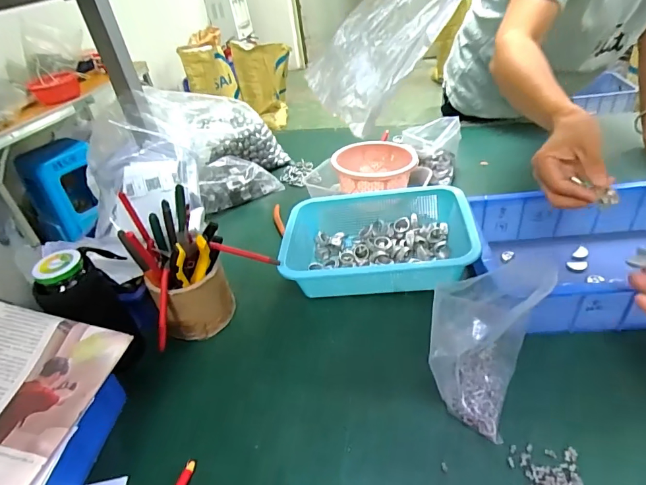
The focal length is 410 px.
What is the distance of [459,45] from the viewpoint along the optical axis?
0.936m

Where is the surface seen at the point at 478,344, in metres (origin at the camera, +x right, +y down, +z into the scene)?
(0.161, 0.106, 0.421)

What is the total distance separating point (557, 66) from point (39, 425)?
979 millimetres

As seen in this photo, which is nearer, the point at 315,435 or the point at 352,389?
the point at 315,435

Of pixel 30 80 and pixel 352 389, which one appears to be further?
pixel 30 80

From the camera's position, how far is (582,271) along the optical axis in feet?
1.851

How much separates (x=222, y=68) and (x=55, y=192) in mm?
1237

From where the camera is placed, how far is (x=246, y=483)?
1.329ft

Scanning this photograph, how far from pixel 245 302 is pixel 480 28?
758 mm

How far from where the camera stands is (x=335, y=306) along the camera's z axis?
0.612 metres

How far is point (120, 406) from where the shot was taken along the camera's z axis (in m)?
0.483

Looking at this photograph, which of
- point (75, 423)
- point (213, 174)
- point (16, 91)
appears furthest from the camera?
point (16, 91)

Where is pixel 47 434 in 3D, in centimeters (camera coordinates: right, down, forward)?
(-24.7, 17.2, 36.4)

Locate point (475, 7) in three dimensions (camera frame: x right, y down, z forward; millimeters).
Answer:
(325, -501, 867)

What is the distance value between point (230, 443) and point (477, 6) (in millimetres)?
938

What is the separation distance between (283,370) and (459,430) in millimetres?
217

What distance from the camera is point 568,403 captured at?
419 millimetres

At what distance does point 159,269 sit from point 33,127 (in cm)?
146.9

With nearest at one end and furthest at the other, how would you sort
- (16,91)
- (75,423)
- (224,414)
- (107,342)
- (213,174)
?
1. (75,423)
2. (107,342)
3. (224,414)
4. (213,174)
5. (16,91)

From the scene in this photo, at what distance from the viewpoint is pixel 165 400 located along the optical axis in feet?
1.572

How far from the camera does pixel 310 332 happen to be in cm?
58.1

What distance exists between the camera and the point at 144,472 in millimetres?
425

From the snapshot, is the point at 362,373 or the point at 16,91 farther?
the point at 16,91
